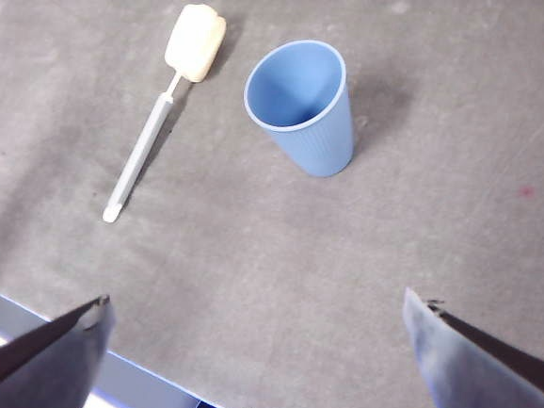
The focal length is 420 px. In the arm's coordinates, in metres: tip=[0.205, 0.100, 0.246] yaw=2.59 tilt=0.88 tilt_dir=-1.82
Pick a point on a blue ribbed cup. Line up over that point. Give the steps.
Blue ribbed cup: at (296, 93)
Spot straight below the gripper: (362, 383)
Offset right in the picture ≈ -0.026 m
Offset up in the picture ≈ 0.243 m
Picture right, in the arm's axes = (cos(yaw), sin(yaw)) = (cos(2.59), sin(2.59)) = (-0.852, 0.524)
Picture up, in the arm's axes = (-sin(yaw), cos(yaw)) = (-0.524, -0.852)
Move = offset right × picture right + offset up × picture up = -0.026 × (-0.852, 0.524) + 0.243 × (-0.524, -0.852) = (-0.105, -0.221) m
Goal = tip + move = (0.205, 0.100) + (-0.105, -0.221) = (0.100, -0.121) m
Length of the move = √((-0.105)² + (-0.221)²) = 0.245 m
Lined up before the move (within 0.02 m)? 0.245 ≥ 0.02, so no
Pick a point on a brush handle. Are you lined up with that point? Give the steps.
Brush handle: at (163, 106)
Spot straight below the gripper: (362, 383)
Offset right in the picture ≈ -0.199 m
Offset up in the picture ≈ 0.310 m
Picture right, in the arm's axes = (cos(yaw), sin(yaw)) = (cos(2.59), sin(2.59)) = (-0.852, 0.524)
Picture up, in the arm's axes = (-sin(yaw), cos(yaw)) = (-0.524, -0.852)
Move = offset right × picture right + offset up × picture up = -0.199 × (-0.852, 0.524) + 0.310 × (-0.524, -0.852) = (0.007, -0.368) m
Goal = tip + move = (0.205, 0.100) + (0.007, -0.368) = (0.212, -0.268) m
Length of the move = √(0.007² + (-0.368)²) = 0.368 m
Lined up (within 0.02 m)? 0.368 ≥ 0.02, so no
